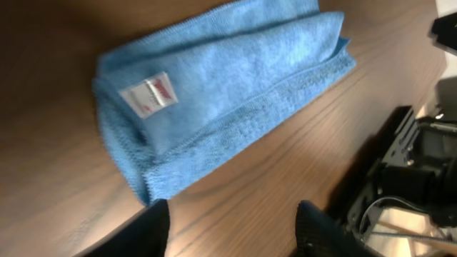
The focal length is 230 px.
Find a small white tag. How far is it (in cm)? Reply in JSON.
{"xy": [148, 96], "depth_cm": 15.3}
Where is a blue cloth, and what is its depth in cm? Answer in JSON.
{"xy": [253, 57], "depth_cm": 21.6}
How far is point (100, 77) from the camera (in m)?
0.14
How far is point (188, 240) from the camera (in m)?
0.20
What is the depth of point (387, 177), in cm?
33.0
